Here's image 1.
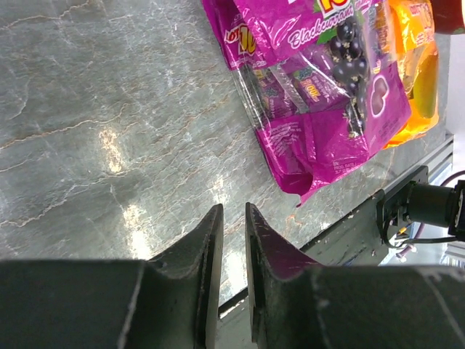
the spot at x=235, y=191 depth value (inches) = 8.9
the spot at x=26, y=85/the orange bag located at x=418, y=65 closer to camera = spot at x=26, y=85
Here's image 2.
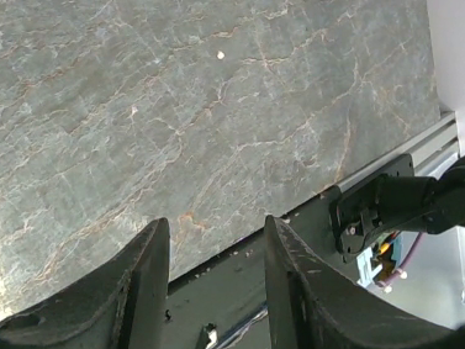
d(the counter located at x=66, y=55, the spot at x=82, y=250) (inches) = 4.6
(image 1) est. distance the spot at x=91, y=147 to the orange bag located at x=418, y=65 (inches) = 12.1
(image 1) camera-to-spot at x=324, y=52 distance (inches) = 7.3
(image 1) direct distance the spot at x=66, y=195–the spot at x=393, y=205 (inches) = 16.9
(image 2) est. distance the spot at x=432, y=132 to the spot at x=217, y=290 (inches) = 18.8
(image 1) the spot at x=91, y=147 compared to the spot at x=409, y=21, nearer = spot at x=91, y=147
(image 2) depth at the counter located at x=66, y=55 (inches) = 11.2
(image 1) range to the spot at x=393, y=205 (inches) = 16.8
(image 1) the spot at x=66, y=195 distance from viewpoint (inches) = 5.8
